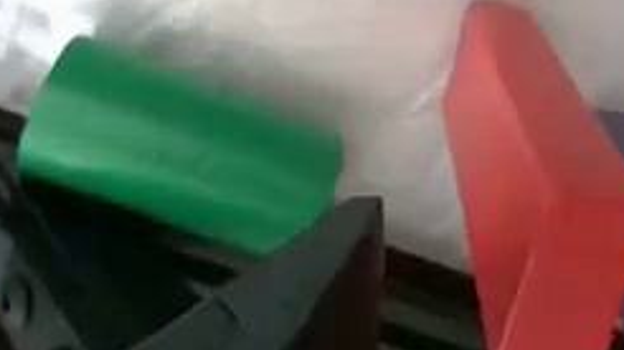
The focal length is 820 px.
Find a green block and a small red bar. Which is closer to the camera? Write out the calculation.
Green block: at (168, 143), depth ≈ 16.6 cm
Small red bar: at (541, 221), depth ≈ 11.6 cm
Depths: 11.6 < 16.6
Closer to the camera: small red bar
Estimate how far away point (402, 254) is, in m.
0.210
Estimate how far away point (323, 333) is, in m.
0.075
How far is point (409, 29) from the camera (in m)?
0.189
